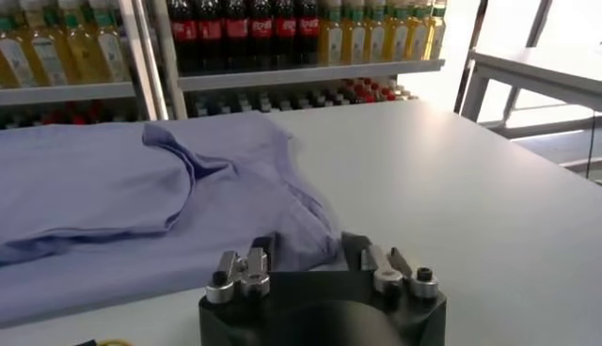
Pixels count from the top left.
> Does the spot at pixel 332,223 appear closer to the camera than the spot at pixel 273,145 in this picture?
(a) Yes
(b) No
(a)
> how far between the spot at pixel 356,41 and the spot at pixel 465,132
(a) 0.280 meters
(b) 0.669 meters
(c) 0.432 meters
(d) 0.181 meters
(b)
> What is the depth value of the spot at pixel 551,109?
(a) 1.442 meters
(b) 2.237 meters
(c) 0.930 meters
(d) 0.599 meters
(b)
